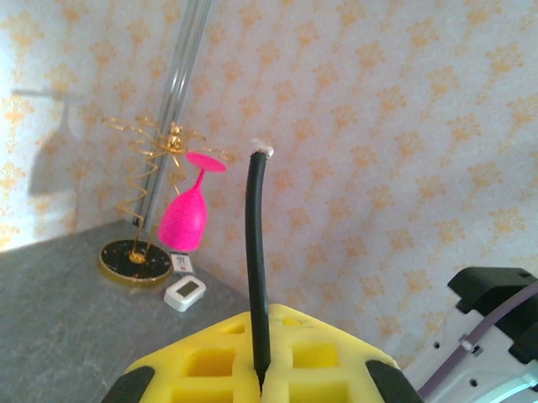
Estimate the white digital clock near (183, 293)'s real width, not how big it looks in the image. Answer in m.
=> 0.059 metres
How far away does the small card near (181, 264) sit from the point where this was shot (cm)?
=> 79.2 centimetres
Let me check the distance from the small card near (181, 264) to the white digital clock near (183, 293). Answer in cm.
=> 12.1 centimetres
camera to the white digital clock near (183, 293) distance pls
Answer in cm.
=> 68.2 centimetres
